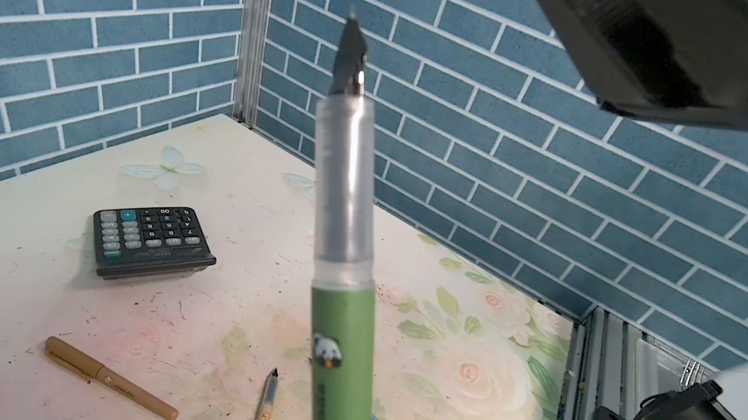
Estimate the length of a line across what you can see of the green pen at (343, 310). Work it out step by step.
Actual span: about 1.1 cm
Edge pixels: (312, 310), (373, 311)
Span in pixels = sqrt((373 - 312)^2 + (311 - 310)^2) = 61 px
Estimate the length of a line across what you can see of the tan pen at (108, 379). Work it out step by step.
Actual span: about 13.7 cm
Edge pixels: (46, 343), (175, 418)
Span in pixels = sqrt((175 - 46)^2 + (418 - 343)^2) = 149 px
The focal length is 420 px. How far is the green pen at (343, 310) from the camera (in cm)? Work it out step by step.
Depth = focal length * actual span / span in pixels = 420 * 1.1 / 61 = 7.6 cm
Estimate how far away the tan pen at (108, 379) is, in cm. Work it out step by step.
Depth = focal length * actual span / span in pixels = 420 * 13.7 / 149 = 38.6 cm
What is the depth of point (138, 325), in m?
0.436
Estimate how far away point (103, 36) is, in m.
0.556
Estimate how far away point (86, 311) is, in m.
0.431
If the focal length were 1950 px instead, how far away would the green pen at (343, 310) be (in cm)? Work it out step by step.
Depth = focal length * actual span / span in pixels = 1950 * 1.1 / 61 = 35.2 cm
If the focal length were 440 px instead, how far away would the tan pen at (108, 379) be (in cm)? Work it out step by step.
Depth = focal length * actual span / span in pixels = 440 * 13.7 / 149 = 40.5 cm
